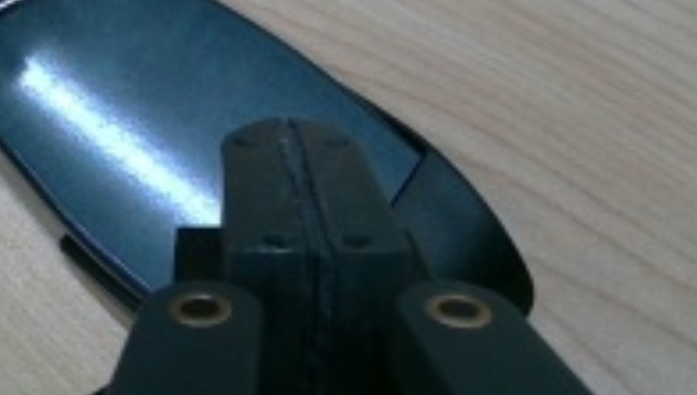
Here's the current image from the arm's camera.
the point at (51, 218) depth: 5 in.
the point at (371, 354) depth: 3 in.
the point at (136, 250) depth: 4 in.
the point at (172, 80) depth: 5 in.
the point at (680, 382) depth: 5 in.
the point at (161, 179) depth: 5 in.
